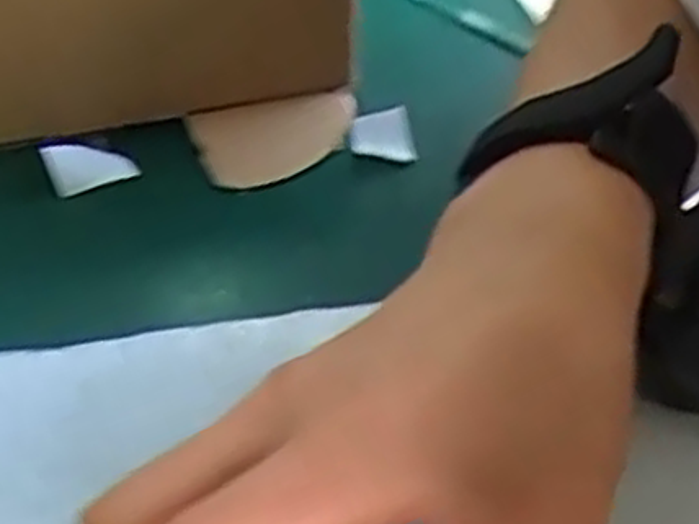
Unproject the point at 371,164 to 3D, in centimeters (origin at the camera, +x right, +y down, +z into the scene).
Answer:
(0.7, -3.6, 41.4)

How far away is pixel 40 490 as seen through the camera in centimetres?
28.5

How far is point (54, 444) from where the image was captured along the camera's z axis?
294 mm

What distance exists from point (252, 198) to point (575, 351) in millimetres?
193

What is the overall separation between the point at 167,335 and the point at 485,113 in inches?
7.29

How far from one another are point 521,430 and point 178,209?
0.708 feet

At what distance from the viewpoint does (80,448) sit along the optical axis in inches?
11.58

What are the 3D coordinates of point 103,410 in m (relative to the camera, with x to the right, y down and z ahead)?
(-0.069, 0.042, 0.304)

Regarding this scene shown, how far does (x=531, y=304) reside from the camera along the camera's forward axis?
23.7 cm

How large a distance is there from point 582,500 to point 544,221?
67mm

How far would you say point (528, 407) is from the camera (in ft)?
0.722

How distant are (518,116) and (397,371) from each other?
115 millimetres

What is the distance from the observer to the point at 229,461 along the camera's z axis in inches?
8.10

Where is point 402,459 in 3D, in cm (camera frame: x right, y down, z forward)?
(0.9, 3.5, 19.9)

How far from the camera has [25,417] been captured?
0.301 m

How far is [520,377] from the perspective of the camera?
8.77 inches

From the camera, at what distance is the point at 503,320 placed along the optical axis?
23.2cm
